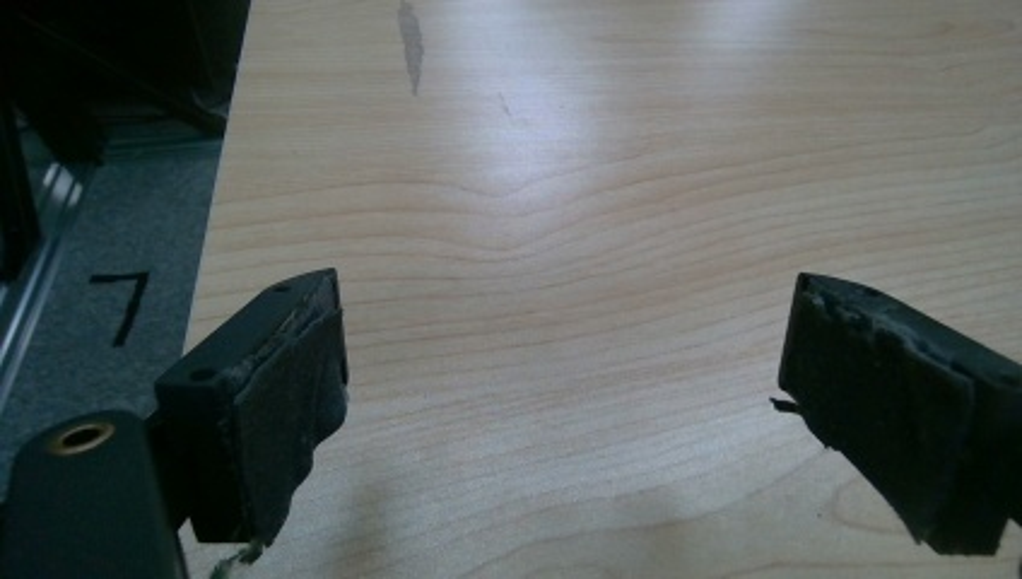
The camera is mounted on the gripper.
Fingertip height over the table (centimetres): 2.6
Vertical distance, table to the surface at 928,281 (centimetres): 0.0
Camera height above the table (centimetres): 11.8
